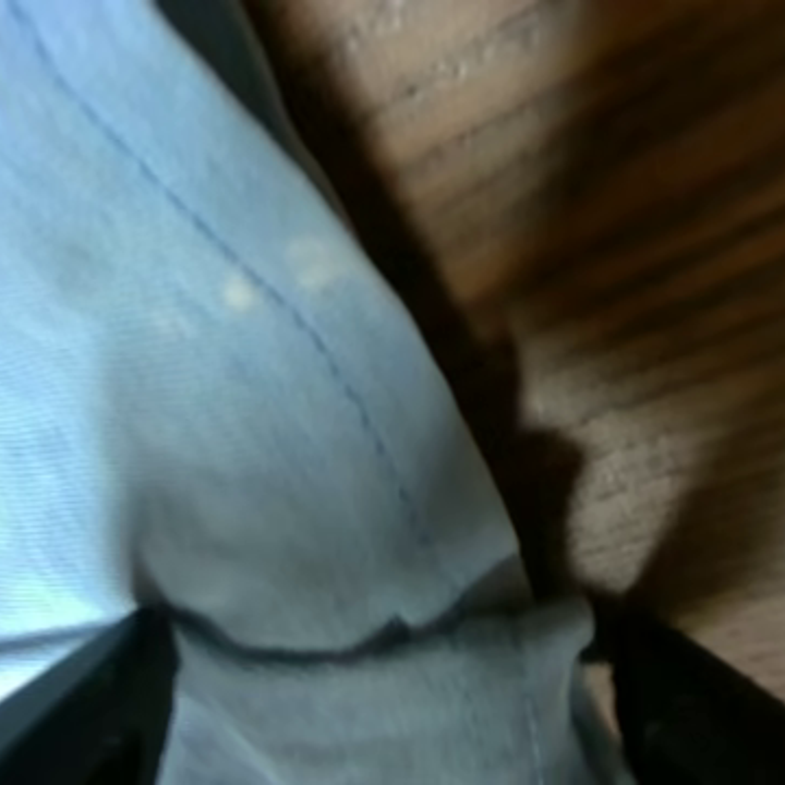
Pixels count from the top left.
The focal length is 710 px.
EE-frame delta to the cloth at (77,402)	Left by 37 millimeters, then up by 35 millimeters, then forward by 3 millimeters
